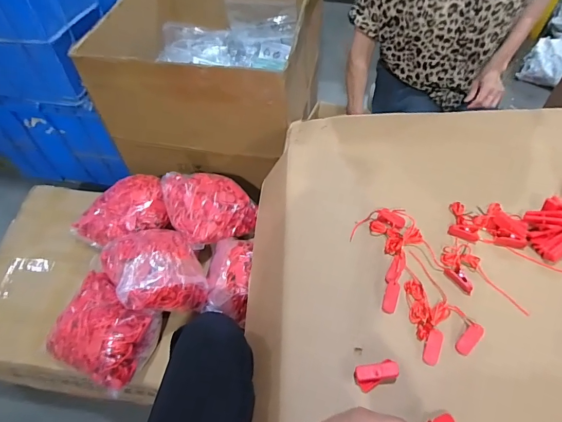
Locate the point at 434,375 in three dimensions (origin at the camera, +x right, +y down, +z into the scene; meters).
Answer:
(0.226, 0.242, 0.566)

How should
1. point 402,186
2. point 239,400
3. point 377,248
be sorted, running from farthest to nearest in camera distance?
point 402,186 → point 377,248 → point 239,400

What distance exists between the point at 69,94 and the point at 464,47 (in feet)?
3.16

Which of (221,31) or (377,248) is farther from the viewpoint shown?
(221,31)

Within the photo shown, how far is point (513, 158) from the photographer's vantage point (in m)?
0.77

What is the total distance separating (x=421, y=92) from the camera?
3.166ft

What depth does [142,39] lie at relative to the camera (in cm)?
119.5

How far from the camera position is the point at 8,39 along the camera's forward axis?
871 millimetres

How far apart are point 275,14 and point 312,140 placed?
65.7 cm

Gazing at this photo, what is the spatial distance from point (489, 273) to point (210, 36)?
1194 millimetres

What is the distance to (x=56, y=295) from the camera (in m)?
0.90

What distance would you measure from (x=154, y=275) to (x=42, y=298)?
36.5 centimetres

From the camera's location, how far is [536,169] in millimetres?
754

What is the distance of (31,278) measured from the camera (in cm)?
93.2

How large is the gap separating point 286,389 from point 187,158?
0.78m

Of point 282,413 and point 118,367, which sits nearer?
point 282,413

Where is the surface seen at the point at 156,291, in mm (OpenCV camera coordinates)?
(-235, 152, 724)

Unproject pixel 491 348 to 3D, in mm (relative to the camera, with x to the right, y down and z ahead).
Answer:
(320, 208, 585)

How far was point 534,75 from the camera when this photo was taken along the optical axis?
5.049 ft

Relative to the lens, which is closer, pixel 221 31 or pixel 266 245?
pixel 266 245

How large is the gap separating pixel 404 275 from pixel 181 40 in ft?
3.74

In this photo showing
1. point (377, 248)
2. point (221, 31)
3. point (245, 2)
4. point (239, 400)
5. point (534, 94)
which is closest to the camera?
point (239, 400)

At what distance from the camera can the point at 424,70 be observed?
2.989ft
